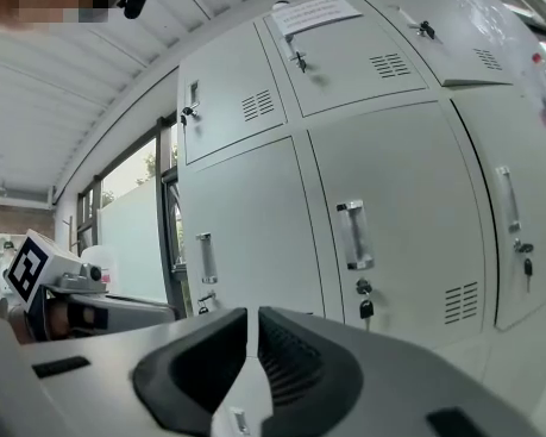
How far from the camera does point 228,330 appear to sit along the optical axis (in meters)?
0.07

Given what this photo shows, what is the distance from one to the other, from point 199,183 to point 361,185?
1.067ft

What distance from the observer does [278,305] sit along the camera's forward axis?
30.2cm

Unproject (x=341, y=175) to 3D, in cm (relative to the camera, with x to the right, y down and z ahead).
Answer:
(11.4, -7.0, 28.9)

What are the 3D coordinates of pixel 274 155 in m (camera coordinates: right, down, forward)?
(0.004, -0.118, 0.328)

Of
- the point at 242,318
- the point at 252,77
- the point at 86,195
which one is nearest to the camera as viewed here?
the point at 242,318

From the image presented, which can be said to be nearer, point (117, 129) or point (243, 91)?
point (243, 91)

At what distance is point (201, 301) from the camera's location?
351 mm

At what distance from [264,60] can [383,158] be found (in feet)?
1.16

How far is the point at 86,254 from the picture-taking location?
2.798 ft

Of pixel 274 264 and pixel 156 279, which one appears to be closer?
pixel 274 264

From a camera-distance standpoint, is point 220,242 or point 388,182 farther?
point 220,242

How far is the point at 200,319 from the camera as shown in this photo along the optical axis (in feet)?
0.24

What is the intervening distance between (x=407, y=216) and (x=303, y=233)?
16.7 centimetres

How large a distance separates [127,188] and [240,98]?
2220 mm

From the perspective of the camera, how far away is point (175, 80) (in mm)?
1216

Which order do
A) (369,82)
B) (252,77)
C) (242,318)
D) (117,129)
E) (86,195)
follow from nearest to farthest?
1. (242,318)
2. (369,82)
3. (252,77)
4. (117,129)
5. (86,195)

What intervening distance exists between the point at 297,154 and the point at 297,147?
14 millimetres

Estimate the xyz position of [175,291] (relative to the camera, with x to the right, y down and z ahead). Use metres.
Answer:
(-0.780, 0.595, 1.263)

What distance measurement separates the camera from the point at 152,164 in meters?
1.63

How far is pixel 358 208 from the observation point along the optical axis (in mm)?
277

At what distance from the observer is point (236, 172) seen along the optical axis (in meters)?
0.35

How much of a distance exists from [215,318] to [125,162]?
2731 mm
